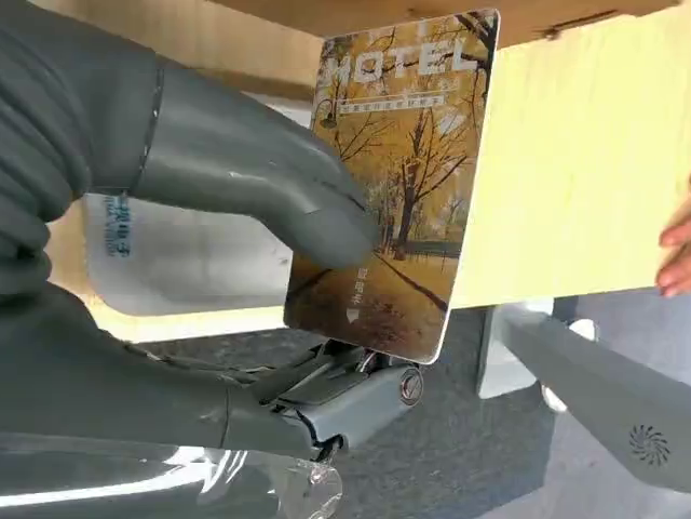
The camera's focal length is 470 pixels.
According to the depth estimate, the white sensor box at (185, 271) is 17.8 cm from the camera.
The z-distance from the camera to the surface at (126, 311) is 17.3 cm.
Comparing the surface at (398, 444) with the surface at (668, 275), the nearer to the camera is the surface at (668, 275).
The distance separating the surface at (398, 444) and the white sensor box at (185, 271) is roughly 130.2 cm.
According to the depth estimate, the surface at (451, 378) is 139.1 cm from the camera.
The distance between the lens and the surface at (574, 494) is 195.1 cm.
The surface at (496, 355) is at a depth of 141.0 cm.
